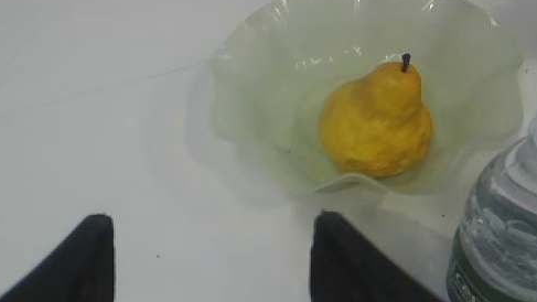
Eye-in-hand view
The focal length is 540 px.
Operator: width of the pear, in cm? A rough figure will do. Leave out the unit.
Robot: 7
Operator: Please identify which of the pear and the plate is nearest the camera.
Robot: pear
